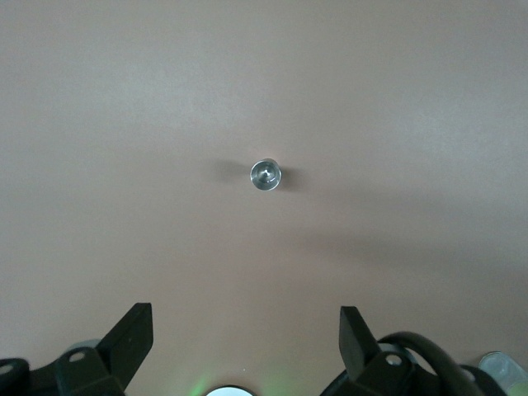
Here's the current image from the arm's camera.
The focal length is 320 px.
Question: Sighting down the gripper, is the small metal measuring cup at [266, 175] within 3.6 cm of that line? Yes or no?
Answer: No

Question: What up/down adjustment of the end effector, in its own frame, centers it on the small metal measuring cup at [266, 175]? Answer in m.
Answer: The gripper should go 0.073 m up.

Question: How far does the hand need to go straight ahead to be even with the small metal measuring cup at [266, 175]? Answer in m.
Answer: Something like 0.435 m.

